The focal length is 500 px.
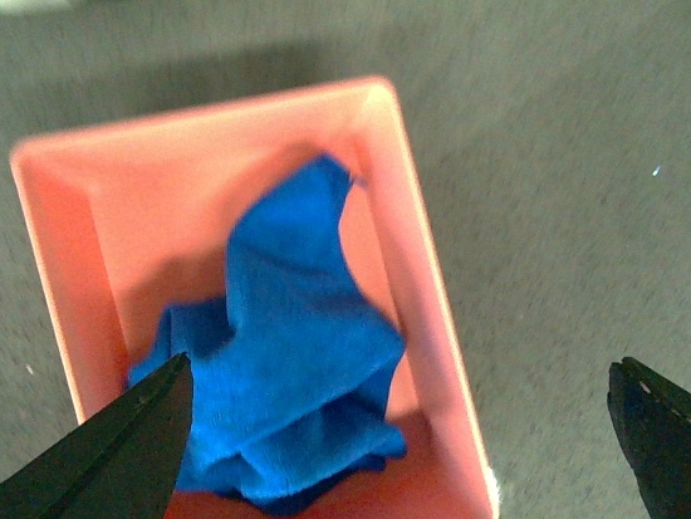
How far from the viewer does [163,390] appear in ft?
0.286

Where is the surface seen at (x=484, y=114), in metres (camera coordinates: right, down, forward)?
(0.115, -0.120, 0.412)

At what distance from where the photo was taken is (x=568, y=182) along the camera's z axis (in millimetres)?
424

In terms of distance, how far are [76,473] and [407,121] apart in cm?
36.8

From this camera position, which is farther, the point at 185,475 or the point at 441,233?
the point at 441,233

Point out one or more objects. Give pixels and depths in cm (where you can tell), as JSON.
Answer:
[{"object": "speckled grey desktop", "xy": [578, 177], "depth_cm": 42.6}, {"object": "pink bin", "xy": [64, 278]}, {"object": "blue towel", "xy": [287, 367], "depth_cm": 29.7}]

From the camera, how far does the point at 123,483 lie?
0.076m

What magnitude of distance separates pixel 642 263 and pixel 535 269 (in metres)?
0.106

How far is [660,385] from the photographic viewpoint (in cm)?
8.7

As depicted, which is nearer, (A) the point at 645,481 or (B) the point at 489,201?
(A) the point at 645,481

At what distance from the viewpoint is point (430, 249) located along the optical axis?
293 millimetres

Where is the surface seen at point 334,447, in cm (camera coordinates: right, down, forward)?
(-0.7, 12.0, 31.8)

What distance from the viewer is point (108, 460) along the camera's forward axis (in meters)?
0.072

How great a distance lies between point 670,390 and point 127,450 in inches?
3.55

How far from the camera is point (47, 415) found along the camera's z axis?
0.350 metres

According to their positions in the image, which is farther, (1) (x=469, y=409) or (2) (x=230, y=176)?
(2) (x=230, y=176)

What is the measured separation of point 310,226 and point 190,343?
0.111 m

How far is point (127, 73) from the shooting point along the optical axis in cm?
37.4
